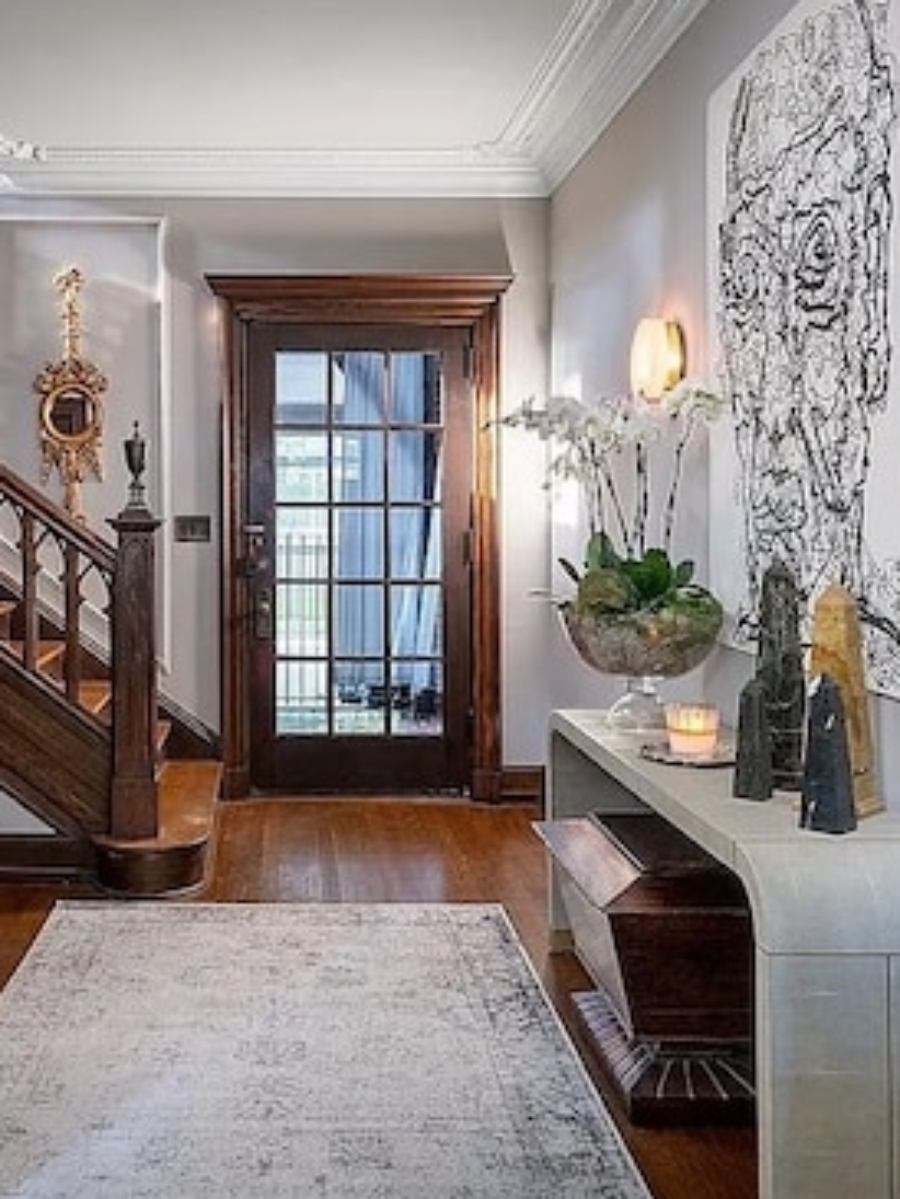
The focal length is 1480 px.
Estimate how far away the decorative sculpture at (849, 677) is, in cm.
248.8
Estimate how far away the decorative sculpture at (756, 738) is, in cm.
261.5
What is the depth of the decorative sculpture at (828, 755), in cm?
233.6
